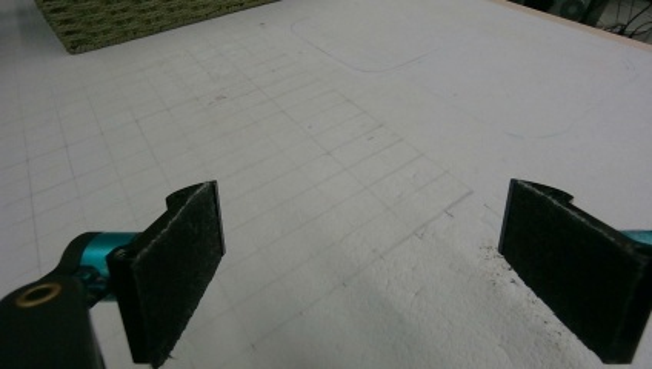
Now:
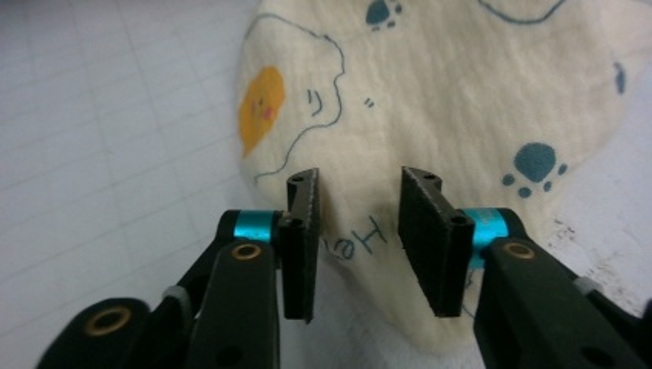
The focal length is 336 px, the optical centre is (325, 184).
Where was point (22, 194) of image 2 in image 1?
hidden
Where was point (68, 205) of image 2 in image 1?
hidden
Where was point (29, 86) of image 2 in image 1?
[74, 201]
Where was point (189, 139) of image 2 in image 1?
hidden
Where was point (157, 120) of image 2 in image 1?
hidden
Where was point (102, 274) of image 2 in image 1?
hidden
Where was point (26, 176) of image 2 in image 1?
hidden
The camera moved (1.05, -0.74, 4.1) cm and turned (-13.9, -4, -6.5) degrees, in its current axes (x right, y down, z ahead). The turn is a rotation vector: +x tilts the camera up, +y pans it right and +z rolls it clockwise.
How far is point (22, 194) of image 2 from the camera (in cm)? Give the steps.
Same point in image 1: hidden, so can't triangulate
Depth ≈ 13.1 cm
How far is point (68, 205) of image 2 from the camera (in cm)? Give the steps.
Same point in image 1: hidden, so can't triangulate
Depth ≈ 12.8 cm
